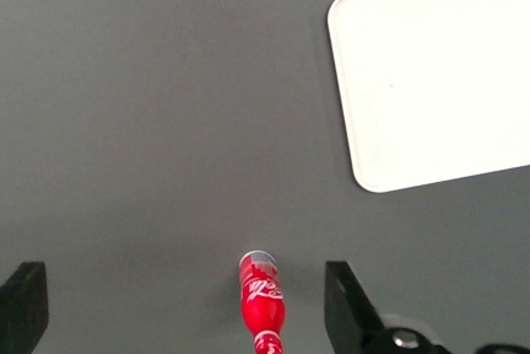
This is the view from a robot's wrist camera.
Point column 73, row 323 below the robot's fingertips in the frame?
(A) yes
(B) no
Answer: A
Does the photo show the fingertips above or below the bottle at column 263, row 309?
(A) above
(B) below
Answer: A
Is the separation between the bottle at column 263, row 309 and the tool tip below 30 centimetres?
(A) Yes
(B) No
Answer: B
